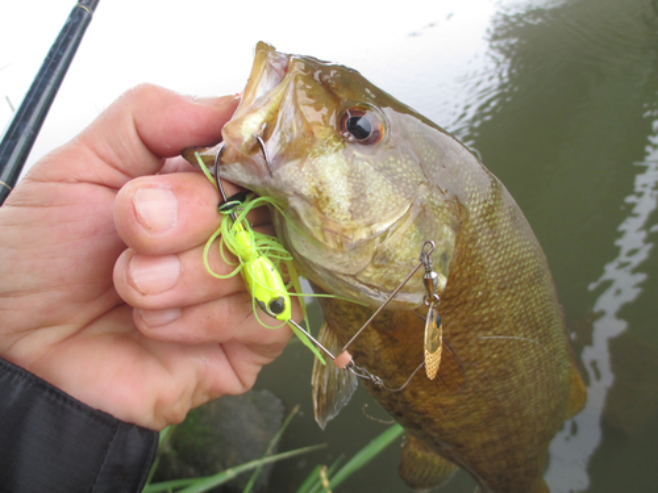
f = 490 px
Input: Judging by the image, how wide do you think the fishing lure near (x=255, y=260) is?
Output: The width of the fishing lure near (x=255, y=260) is 2.2 cm.
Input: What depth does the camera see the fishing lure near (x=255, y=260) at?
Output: In camera coordinates, the fishing lure near (x=255, y=260) has a depth of 14.9 cm.
